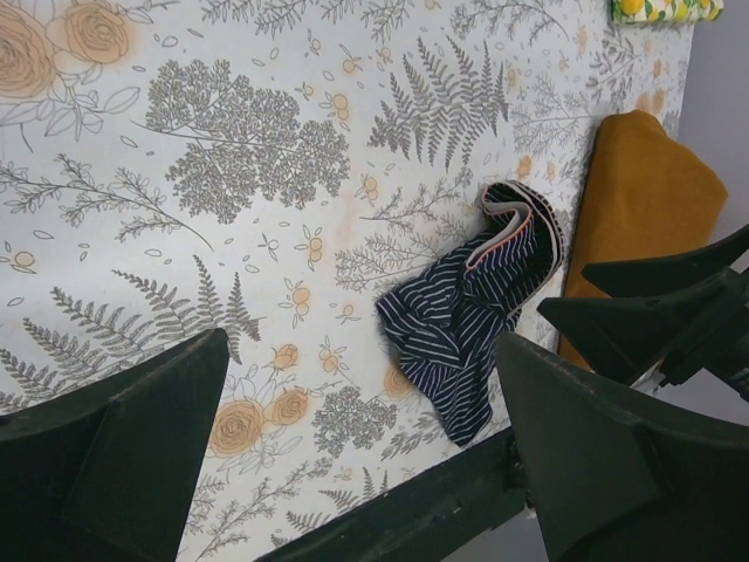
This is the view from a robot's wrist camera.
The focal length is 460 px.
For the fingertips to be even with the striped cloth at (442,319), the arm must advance 12.9 centimetres.
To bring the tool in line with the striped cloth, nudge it right.
